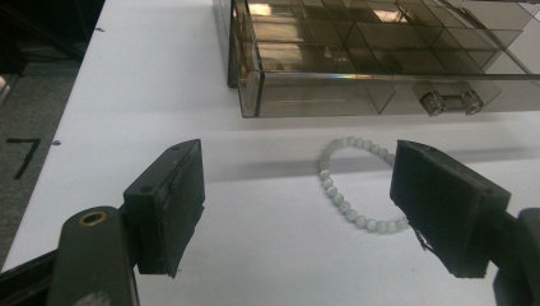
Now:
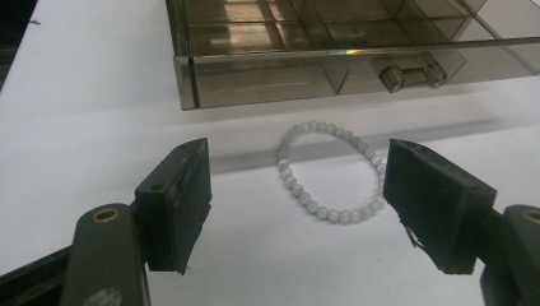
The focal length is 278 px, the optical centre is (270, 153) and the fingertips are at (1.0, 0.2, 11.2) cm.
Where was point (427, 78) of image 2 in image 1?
[464, 105]
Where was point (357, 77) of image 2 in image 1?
[400, 99]
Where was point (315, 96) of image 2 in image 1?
[358, 114]
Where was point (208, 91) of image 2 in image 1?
[265, 102]
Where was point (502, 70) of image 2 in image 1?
[533, 103]
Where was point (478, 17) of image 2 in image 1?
[508, 51]
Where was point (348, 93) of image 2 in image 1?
[389, 114]
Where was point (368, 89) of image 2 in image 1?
[409, 112]
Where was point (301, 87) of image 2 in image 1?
[346, 105]
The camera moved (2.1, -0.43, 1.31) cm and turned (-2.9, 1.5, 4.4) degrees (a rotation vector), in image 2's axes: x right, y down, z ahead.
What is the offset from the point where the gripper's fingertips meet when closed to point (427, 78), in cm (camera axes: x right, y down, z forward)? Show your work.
Same point in image 1: (464, 105)
Lens distortion: small
Corrected for the turn = (464, 105) rotated by (2.9, -1.5, -4.4) degrees = (451, 77)
Disparity in x = 451 - 427 = 24 px
Pixels from centre = 451 - 270 = 181 px
Depth = (focal length * move right - pixels from centre * move ahead) / disparity = (278 * 2.1 - 181 * 1.31) / 24 = (583.8 - 237.11) / 24 = 346.69 / 24 = 14.4 cm
Right of the camera = (x - centre x) * depth / focal length = (427 - 270) * 14.4 / 278 = 8.1 cm
Down from the camera = (y - centre y) * depth / focal length = (78 - 153) * 14.4 / 278 = -3.9 cm
Offset = (right, down, depth) - fingertips = (8.1, -3.9, 14.4) - (1.0, 0.2, 11.2) = (7.1, -4.1, 3.2) cm
Would the fingertips close on that exact spot? no
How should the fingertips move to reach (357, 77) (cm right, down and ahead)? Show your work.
Same point in image 1: (400, 99)
Lens distortion: small
Corrected for the turn = (400, 99) rotated by (2.9, -1.5, -4.4) degrees = (388, 75)
Disparity in x = 388 - 357 = 31 px
Pixels from centre = 388 - 270 = 118 px
Depth = (focal length * move right - pixels from centre * move ahead) / disparity = (278 * 2.1 - 118 * 1.31) / 31 = (583.8 - 154.58) / 31 = 429.22 / 31 = 13.8 cm
Right of the camera = (x - centre x) * depth / focal length = (357 - 270) * 13.8 / 278 = 4.3 cm
Down from the camera = (y - centre y) * depth / focal length = (77 - 153) * 13.8 / 278 = -3.8 cm
Offset = (right, down, depth) - fingertips = (4.3, -3.8, 13.8) - (1.0, 0.2, 11.2) = (3.3, -4.0, 2.6) cm
Would the fingertips close on that exact spot? no
